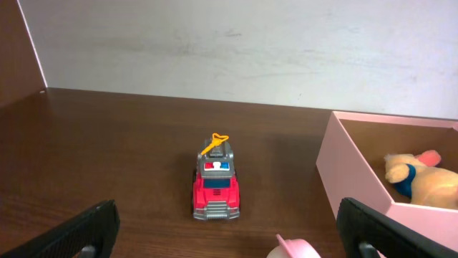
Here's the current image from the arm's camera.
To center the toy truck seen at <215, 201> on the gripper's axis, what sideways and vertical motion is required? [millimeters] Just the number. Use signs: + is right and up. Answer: [-17, -127]
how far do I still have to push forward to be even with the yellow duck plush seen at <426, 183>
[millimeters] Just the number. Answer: 171
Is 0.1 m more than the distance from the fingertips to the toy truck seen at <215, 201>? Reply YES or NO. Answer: NO
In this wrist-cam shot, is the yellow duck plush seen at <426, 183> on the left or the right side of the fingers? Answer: right
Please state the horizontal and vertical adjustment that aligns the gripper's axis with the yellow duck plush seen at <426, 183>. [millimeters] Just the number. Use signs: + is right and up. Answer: [259, -124]
